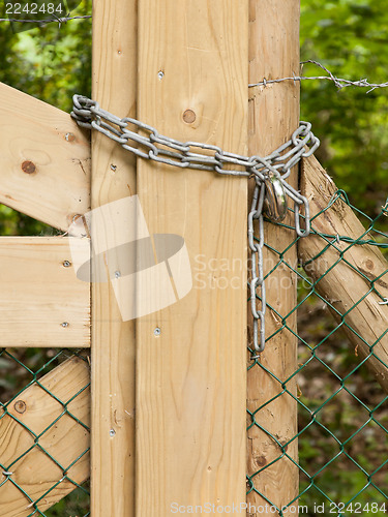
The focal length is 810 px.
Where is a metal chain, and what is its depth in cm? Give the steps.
Position in the image: (218, 163)
Edges: (76, 95), (305, 236)
Apparent size = √((305 − 76)² + (236 − 95)²) = 269 px
True size ≈ 34.0 cm
Depth = focal length × true size / apparent size = 810 × 34.0 / 269 = 102.4 cm
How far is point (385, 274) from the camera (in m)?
1.14
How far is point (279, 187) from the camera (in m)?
1.00
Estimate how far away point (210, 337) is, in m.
1.02
